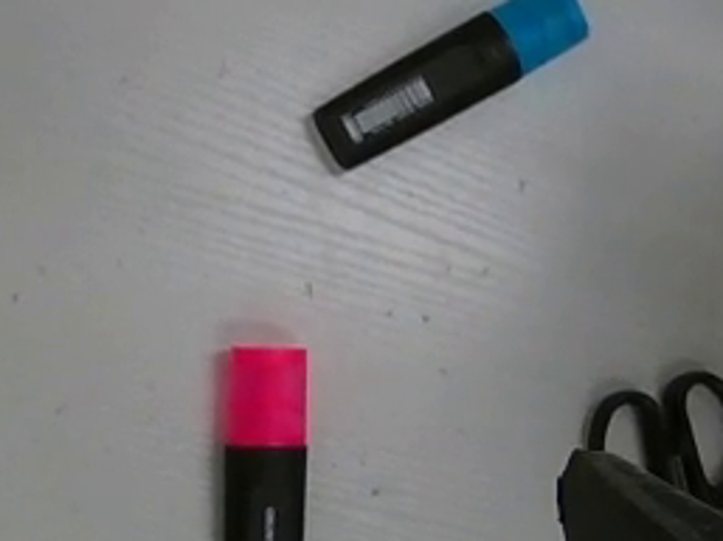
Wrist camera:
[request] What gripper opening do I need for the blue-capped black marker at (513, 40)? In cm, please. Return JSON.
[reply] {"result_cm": 2.5}
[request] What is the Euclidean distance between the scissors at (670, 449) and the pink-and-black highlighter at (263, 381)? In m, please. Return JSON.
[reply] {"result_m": 0.157}
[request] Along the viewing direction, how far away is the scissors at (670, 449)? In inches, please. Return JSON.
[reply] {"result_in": 15.7}
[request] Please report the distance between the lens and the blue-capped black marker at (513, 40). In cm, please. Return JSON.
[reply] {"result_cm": 38.1}
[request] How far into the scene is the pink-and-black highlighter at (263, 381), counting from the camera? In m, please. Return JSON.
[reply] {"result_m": 0.354}
